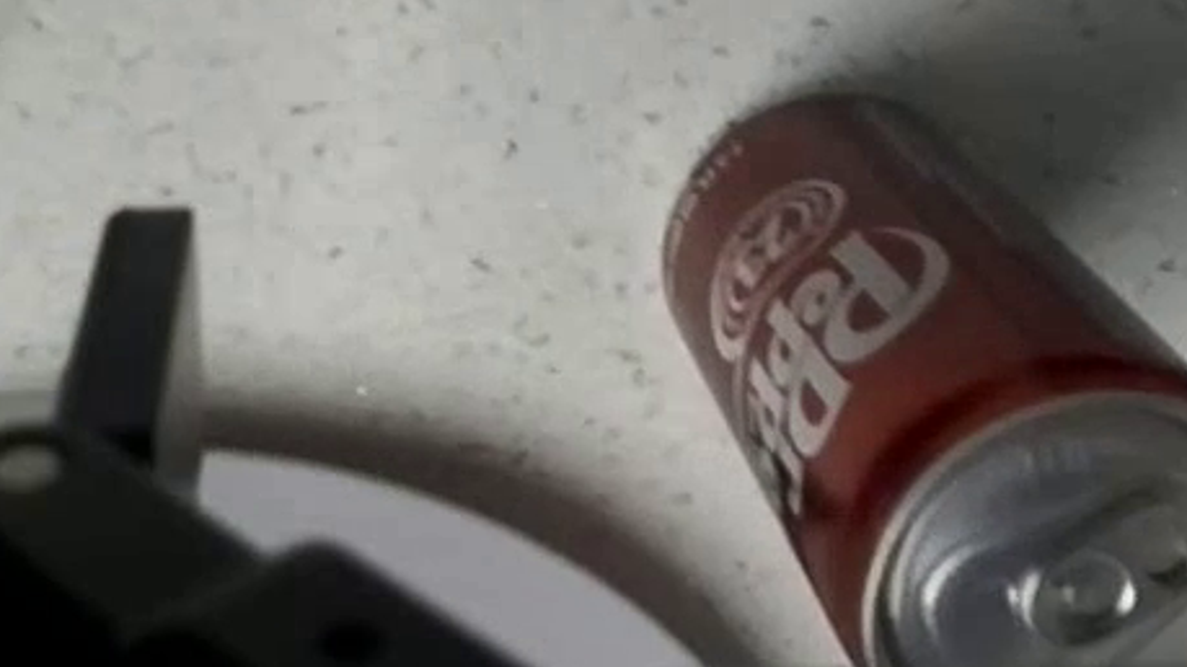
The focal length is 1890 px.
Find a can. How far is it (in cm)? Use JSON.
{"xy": [1020, 502], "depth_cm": 22.2}
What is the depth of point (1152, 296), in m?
0.335
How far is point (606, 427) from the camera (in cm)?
33.6
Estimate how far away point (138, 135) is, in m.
0.311
